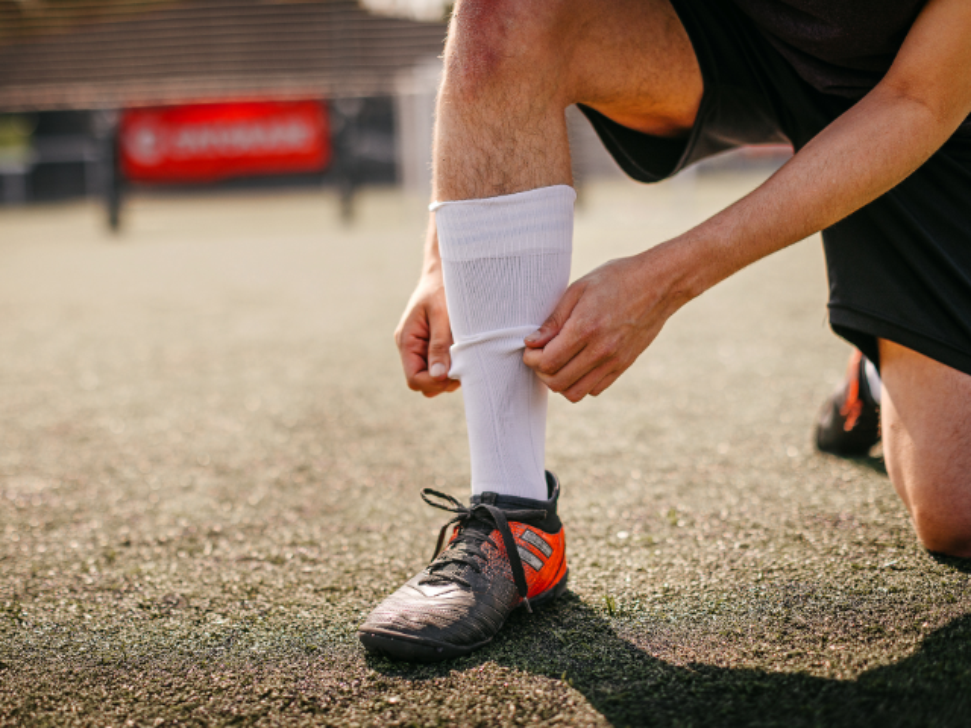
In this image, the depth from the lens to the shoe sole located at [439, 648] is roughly 108.0 centimetres.
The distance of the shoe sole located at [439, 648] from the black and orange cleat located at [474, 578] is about 8.5 centimetres.
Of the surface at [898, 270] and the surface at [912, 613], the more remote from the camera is the surface at [898, 270].
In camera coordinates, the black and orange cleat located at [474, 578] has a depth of 113.8 centimetres.
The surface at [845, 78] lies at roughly 127.6 centimetres from the camera.
